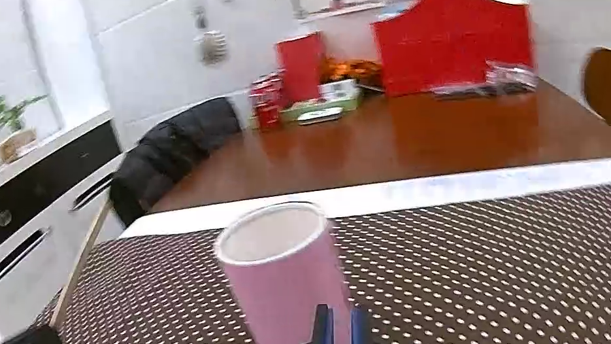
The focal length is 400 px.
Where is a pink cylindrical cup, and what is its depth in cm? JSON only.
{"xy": [280, 259], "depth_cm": 23.8}
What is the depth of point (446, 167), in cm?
55.2
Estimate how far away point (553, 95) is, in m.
0.78
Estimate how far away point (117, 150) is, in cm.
141.3
